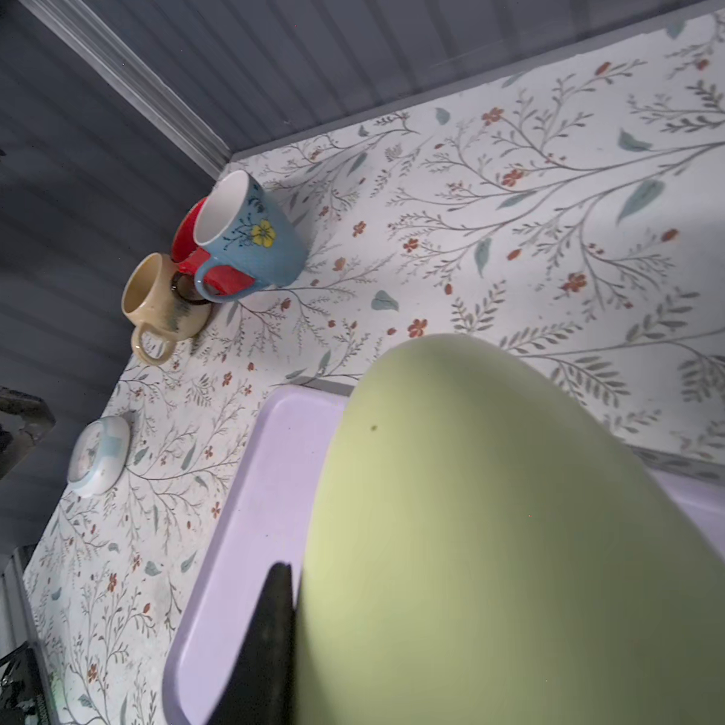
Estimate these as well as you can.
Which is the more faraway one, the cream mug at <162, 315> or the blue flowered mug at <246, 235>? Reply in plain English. Comparing the cream mug at <162, 315> with the blue flowered mug at <246, 235>, the object at greater depth is the cream mug.
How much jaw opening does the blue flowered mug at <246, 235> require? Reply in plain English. Width-wise, the blue flowered mug at <246, 235> comes in at 10.7 centimeters.
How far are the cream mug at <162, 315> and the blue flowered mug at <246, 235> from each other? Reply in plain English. The blue flowered mug at <246, 235> lies at a distance from the cream mug at <162, 315> of about 17.2 centimeters.
